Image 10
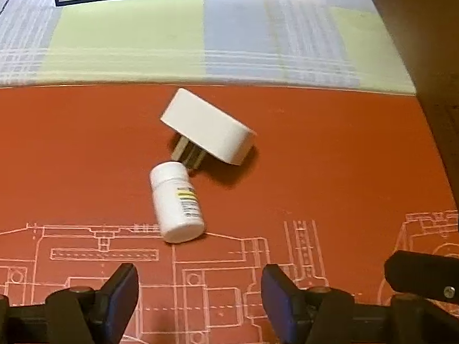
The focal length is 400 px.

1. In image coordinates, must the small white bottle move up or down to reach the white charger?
Up.
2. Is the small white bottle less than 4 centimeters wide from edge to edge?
Yep.
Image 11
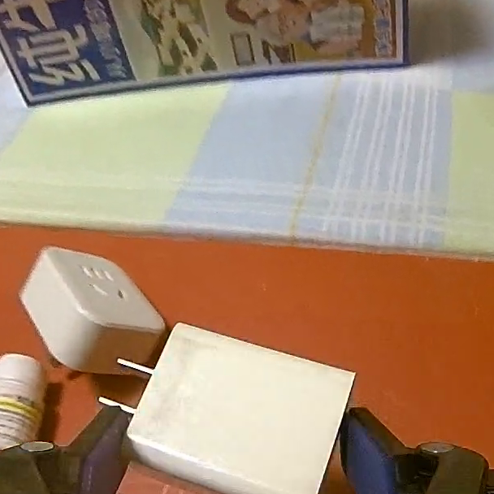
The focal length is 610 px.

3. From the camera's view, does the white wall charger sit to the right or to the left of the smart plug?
Right.
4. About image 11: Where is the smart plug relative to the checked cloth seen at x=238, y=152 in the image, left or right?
Left.
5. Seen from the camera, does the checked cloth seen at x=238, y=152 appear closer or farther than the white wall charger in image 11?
Farther.
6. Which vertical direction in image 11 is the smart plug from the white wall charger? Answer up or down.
Up.
